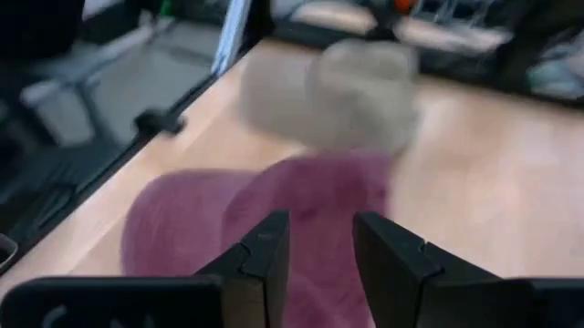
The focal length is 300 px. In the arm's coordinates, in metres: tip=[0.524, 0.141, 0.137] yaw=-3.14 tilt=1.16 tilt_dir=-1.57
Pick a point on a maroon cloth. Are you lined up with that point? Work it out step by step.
Maroon cloth: pixel (197, 209)
Spot straight below the gripper: (313, 295)
Error right in the image ≈ -0.081 m
Error up in the image ≈ 0.065 m
Image right, in the arm's axes = (cos(yaw), sin(yaw)) = (cos(-3.14), sin(-3.14)) = (-1.000, -0.002)
Image up, in the arm's axes = (-sin(yaw), cos(yaw)) = (0.002, -1.000)
Move = error right × image right + error up × image up = -0.081 × (-1.000, -0.002) + 0.065 × (0.002, -1.000) = (0.081, -0.065) m
Target = tip + move = (0.524, 0.141) + (0.081, -0.065) = (0.605, 0.076) m
Length of the move = √(0.081² + (-0.065)²) = 0.104 m
Lined up (within 0.02 m)? 0.104 ≥ 0.02, so no
